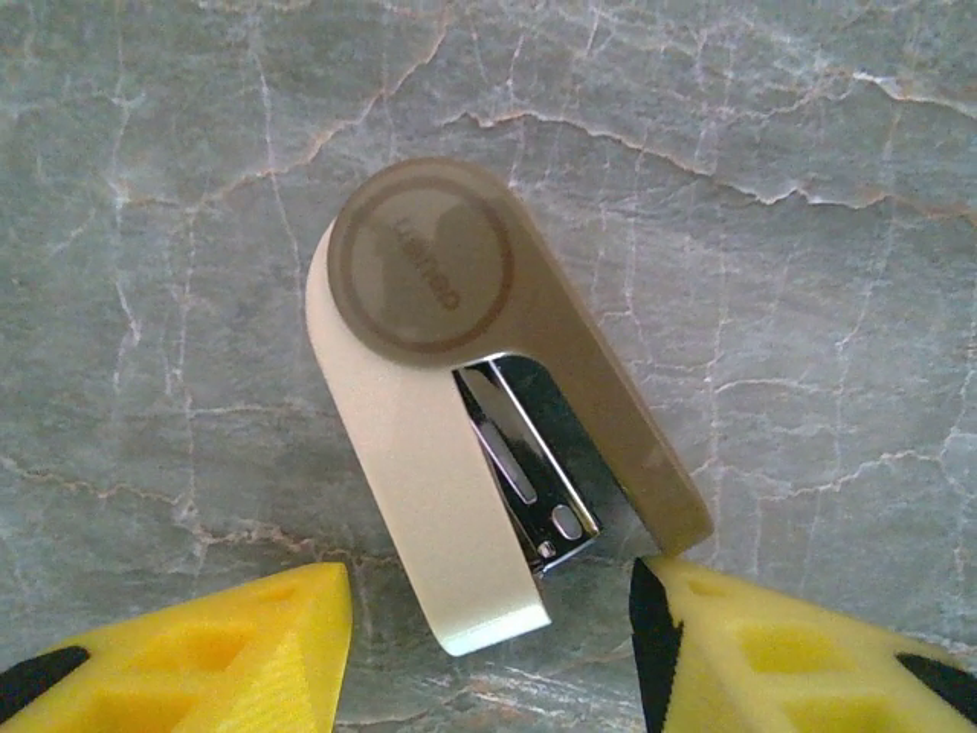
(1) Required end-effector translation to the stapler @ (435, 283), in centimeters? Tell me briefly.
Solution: That's 0.7 cm to the left, 4.9 cm up and 0.1 cm forward.
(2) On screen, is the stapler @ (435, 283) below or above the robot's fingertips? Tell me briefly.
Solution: In the picture, the stapler @ (435, 283) is above the robot's fingertips.
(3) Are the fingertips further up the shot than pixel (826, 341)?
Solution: No.
